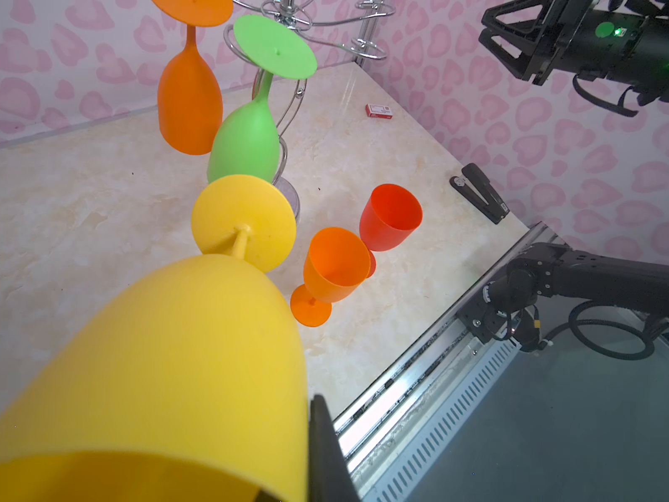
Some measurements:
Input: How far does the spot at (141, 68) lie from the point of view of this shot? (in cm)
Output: 56.1
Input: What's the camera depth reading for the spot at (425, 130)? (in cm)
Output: 84.9
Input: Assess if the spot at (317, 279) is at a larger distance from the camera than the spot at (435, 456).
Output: no
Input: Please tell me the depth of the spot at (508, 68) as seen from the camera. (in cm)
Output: 41.9
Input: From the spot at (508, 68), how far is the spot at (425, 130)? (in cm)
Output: 43.9
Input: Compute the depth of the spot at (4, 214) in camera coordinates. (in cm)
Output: 40.9
